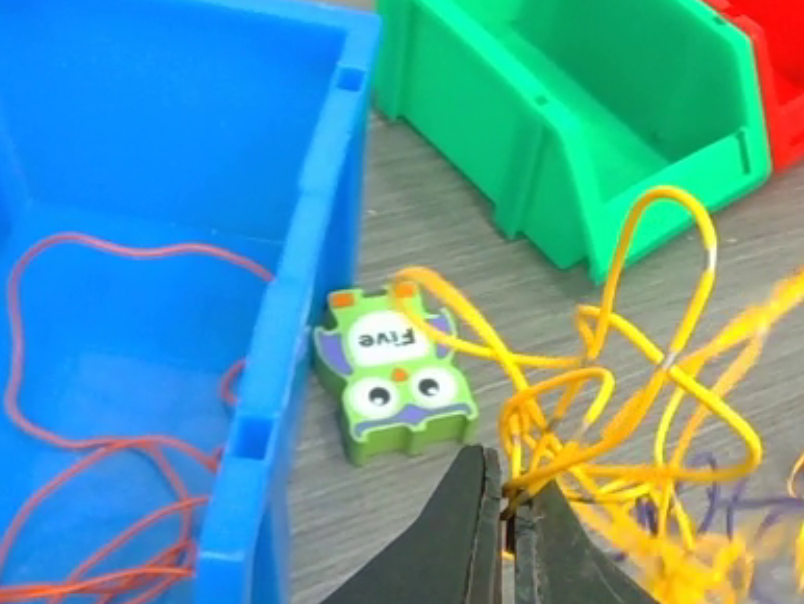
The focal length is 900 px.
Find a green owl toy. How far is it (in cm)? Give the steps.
Position in the image: (390, 375)
Endpoints: (324, 382), (452, 356)
Apparent span = √((452 − 324)² + (382 − 356)²) = 131 px
Real span ≈ 5.0 cm
Depth = focal length × real span ÷ apparent span = 900 × 5.0 ÷ 131 = 34.4 cm
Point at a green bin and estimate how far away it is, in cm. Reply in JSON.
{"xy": [494, 69], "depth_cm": 35.9}
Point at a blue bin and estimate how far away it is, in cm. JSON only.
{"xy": [34, 94], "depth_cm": 32.7}
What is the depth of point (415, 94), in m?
0.42
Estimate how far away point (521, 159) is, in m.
0.38
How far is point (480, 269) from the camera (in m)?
0.40
